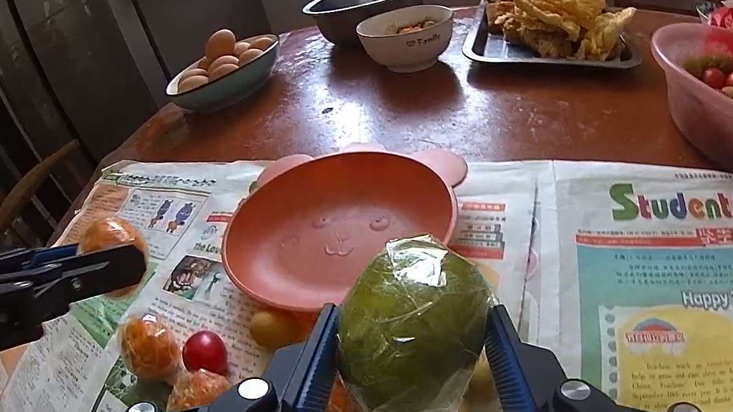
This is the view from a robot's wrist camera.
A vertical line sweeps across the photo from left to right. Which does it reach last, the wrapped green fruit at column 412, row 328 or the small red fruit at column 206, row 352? the wrapped green fruit
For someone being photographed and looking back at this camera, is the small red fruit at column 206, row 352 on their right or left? right
